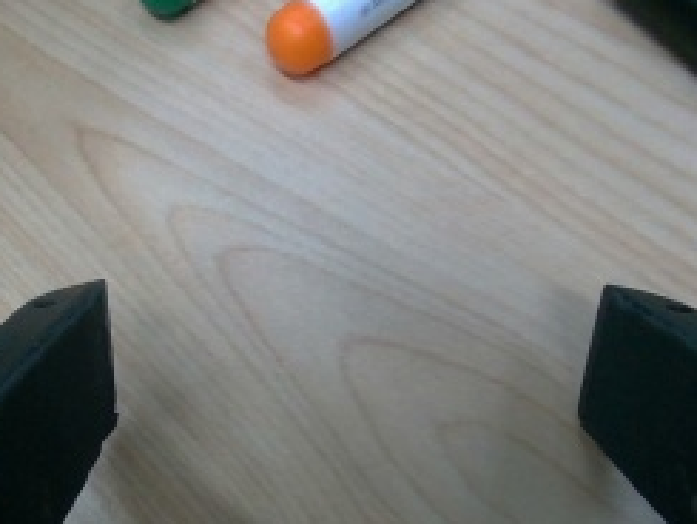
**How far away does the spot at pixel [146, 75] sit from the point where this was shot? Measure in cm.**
Roughly 14.1 cm.

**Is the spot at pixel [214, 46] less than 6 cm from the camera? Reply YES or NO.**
NO.

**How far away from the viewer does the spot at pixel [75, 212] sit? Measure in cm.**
Roughly 12.2 cm.

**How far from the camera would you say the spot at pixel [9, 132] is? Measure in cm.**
Roughly 13.1 cm.

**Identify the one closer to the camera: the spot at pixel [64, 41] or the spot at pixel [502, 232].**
The spot at pixel [502, 232].

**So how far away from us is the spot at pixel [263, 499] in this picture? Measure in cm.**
Roughly 9.7 cm.

